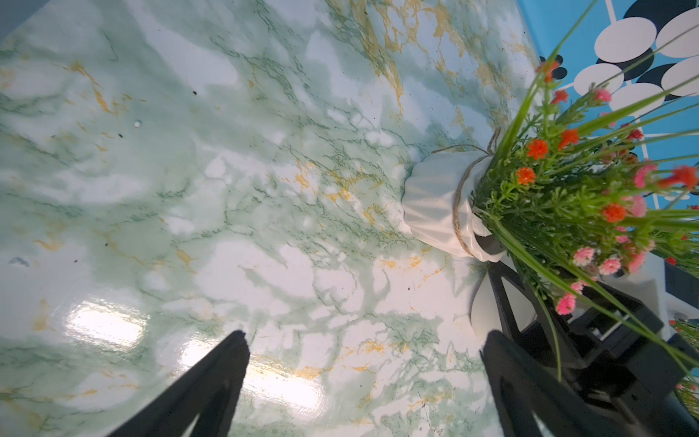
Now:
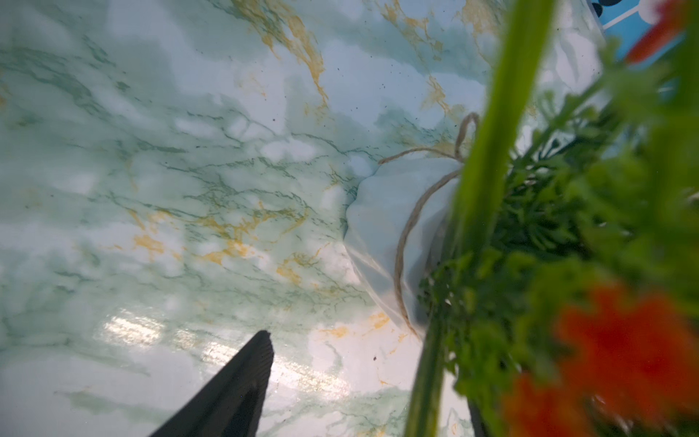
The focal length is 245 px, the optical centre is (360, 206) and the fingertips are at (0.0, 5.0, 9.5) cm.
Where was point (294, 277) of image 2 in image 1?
[371, 219]
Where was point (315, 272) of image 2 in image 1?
[383, 219]
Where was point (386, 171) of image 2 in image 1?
[434, 158]
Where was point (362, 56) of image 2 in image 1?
[423, 89]
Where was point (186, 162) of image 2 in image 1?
[328, 135]
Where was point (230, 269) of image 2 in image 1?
[339, 206]
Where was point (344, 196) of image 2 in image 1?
[404, 172]
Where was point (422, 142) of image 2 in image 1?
[449, 146]
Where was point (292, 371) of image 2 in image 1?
[361, 285]
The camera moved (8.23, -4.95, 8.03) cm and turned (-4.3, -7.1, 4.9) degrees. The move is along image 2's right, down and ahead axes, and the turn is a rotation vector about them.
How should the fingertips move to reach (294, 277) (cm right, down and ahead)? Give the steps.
Match in image 1: (371, 219)
Lens distortion: small
Corrected for the turn = (371, 219) rotated by (4.3, 7.1, -4.9) degrees = (402, 198)
Parallax in x = 402 - 294 = 108 px
Pixels from centre = 402 - 360 = 42 px
Depth = (focal length * move right - pixels from centre * move ahead) / parallax = (245 * 8.23 - 42 * 8.03) / 108 = (2016.35 - 337.26) / 108 = 1679.09 / 108 = 15.5 cm
Right of the camera ~ -4.2 cm
Down from the camera ~ 4.2 cm
Offset = (right, down, depth) - fingertips = (-4.2, 4.2, 15.5) - (0.0, 5.0, 9.5) = (-4.2, -0.8, 6.0) cm
Would the fingertips close on that exact spot? no
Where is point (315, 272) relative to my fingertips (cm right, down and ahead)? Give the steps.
Match in image 1: (383, 219)
Lens distortion: small
Corrected for the turn = (383, 219) rotated by (4.3, 7.1, -4.9) degrees = (414, 197)
Parallax in x = 414 - 315 = 99 px
Pixels from centre = 414 - 360 = 54 px
Depth = (focal length * move right - pixels from centre * move ahead) / parallax = (245 * 8.23 - 54 * 8.03) / 99 = (2016.35 - 433.62) / 99 = 1582.73 / 99 = 16.0 cm
Right of the camera ~ -3.0 cm
Down from the camera ~ 4.1 cm
Offset = (right, down, depth) - fingertips = (-3.0, 4.1, 16.0) - (0.0, 5.0, 9.5) = (-3.0, -0.9, 6.5) cm
Would the fingertips close on that exact spot? no
